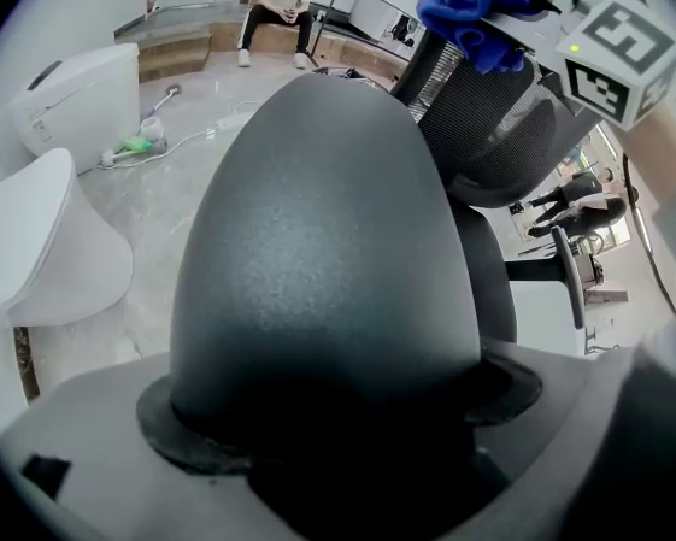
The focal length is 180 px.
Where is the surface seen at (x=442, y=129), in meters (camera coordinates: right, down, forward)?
(0.156, -0.210, 0.202)

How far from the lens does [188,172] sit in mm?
603

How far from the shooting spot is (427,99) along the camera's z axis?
170 millimetres

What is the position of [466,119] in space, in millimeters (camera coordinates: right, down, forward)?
(183, -213, 173)

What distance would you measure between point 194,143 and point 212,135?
0.325ft

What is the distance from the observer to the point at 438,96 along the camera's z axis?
16.1 centimetres

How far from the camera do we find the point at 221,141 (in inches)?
26.61

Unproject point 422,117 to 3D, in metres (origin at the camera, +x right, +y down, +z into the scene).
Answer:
(0.121, -0.221, 0.196)

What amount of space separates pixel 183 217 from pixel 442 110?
0.843 meters

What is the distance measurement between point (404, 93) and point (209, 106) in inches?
47.16

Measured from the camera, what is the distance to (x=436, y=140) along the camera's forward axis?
0.221 m

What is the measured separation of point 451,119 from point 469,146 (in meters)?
0.056

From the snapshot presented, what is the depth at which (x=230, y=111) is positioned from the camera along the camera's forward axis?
0.722 m

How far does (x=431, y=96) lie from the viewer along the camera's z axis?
0.164 m

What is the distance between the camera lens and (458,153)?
0.229 m

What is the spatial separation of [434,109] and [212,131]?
1020 mm

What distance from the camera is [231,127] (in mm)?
706
